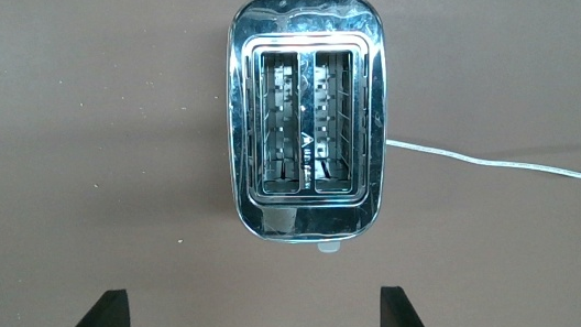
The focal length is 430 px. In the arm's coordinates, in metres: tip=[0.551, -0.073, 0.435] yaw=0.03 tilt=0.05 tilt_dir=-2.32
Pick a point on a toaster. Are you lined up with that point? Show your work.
Toaster: at (305, 131)
Where the gripper would land: (279, 157)
Offset right in the picture: about 0.027 m
Offset up in the picture: about 0.030 m
Picture right, in the arm's axes = (cos(yaw), sin(yaw)) = (cos(0.03), sin(0.03)) = (1.000, 0.030)
Picture up, in the arm's axes = (-sin(yaw), cos(yaw)) = (-0.030, 1.000)
Move = offset right * picture right + offset up * picture up = 0.027 * (1.000, 0.030) + 0.030 * (-0.030, 1.000) = (0.026, 0.031) m
New position = tip + move = (0.551, -0.073) + (0.026, 0.031) = (0.577, -0.042) m
Distance to move = sqrt(0.026^2 + 0.031^2) = 0.040 m
Lined up (within 0.02 m)? 0.040 >= 0.02, so no
